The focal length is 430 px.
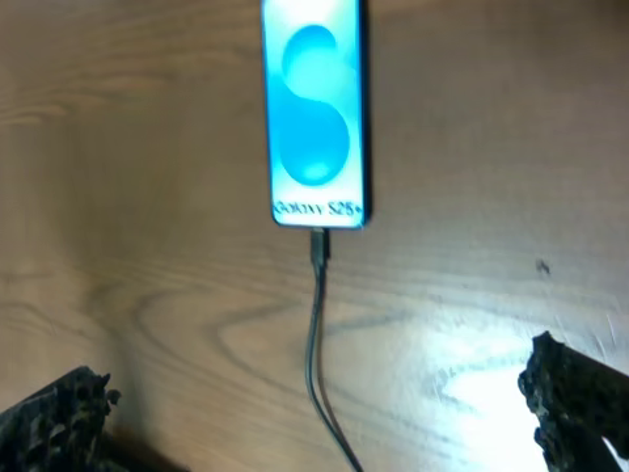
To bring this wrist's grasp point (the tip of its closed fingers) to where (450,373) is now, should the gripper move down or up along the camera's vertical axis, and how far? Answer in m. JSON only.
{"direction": "down", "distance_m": 0.049}

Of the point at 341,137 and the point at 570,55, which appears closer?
the point at 570,55

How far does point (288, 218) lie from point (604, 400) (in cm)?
24.1

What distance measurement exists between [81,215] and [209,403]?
0.809ft

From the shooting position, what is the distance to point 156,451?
1.458ft

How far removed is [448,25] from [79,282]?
45.6 centimetres

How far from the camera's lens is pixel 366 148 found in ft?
0.872

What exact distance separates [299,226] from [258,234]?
0.042 meters

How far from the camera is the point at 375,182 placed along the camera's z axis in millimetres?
267

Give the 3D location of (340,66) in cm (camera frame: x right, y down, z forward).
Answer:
(1.5, -10.3, 25.8)

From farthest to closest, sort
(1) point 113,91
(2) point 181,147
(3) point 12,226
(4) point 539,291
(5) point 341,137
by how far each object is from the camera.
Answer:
(3) point 12,226, (1) point 113,91, (2) point 181,147, (5) point 341,137, (4) point 539,291

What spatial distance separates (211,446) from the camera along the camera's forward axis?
1.291 feet

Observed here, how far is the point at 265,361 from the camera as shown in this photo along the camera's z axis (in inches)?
13.43

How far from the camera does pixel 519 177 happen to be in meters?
0.224

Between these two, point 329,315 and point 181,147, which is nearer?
point 329,315

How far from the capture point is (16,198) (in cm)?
53.3

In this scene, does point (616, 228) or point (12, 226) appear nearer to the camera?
point (616, 228)

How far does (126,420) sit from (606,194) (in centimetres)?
49.2

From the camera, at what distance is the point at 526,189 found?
0.732 ft

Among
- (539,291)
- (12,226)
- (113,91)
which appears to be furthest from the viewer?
(12,226)

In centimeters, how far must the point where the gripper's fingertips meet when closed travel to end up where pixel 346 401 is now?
22.7

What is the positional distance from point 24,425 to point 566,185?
233 mm

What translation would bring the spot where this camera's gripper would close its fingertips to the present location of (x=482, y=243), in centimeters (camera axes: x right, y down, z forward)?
(9.7, -3.0, 14.4)

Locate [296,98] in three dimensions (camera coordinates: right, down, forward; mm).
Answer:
(-12, -90, 278)

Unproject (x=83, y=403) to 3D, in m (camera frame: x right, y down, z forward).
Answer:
(-0.048, 0.035, 0.086)

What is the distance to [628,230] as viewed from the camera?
0.667 ft

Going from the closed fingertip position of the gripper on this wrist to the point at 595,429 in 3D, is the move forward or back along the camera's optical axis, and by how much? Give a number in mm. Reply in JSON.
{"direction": "back", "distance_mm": 20}
